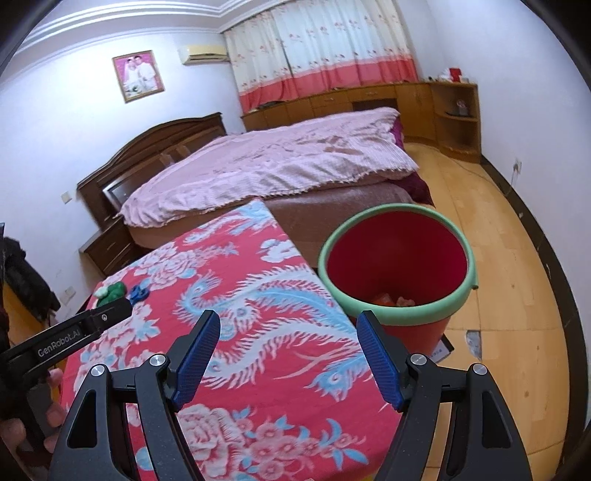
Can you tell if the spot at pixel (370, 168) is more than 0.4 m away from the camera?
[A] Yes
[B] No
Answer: A
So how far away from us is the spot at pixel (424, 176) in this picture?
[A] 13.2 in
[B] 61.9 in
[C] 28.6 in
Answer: B
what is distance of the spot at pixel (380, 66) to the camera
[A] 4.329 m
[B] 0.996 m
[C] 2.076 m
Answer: C
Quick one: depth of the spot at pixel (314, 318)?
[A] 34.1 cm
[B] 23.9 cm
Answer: B
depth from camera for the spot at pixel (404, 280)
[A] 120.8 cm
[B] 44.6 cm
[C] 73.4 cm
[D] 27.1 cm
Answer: B
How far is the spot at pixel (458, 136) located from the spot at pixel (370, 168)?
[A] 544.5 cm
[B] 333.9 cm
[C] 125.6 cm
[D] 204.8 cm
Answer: D
